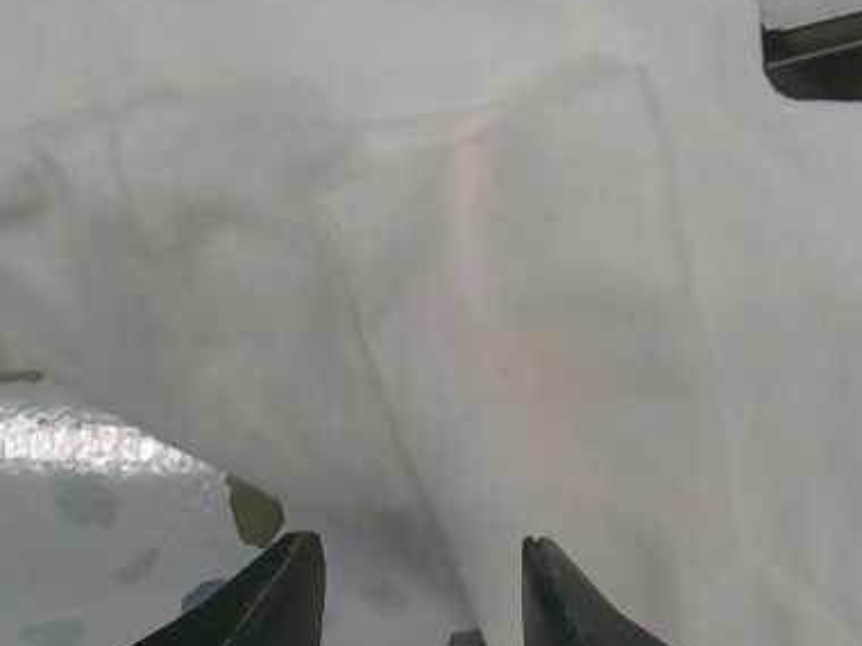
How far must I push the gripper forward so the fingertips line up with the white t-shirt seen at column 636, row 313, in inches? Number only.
2.6
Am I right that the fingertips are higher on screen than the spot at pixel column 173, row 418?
no
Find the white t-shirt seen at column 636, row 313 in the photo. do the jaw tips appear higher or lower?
lower
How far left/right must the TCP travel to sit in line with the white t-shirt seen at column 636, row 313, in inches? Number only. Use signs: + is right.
+1.8
